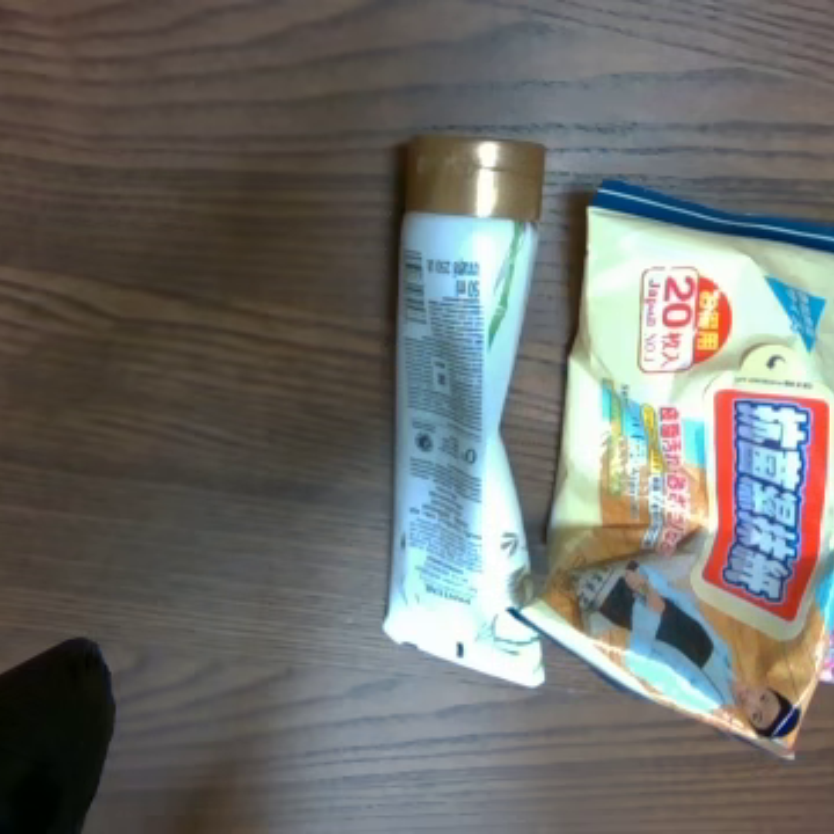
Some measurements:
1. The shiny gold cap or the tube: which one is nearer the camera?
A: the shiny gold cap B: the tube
A
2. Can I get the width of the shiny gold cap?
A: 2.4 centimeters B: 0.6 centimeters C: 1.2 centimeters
A
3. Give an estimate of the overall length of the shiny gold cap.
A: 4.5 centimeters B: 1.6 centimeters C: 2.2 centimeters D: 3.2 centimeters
A
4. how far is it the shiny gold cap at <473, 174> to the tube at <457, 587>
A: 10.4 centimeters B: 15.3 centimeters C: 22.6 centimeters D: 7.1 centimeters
B
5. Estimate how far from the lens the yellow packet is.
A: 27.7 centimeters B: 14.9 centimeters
A
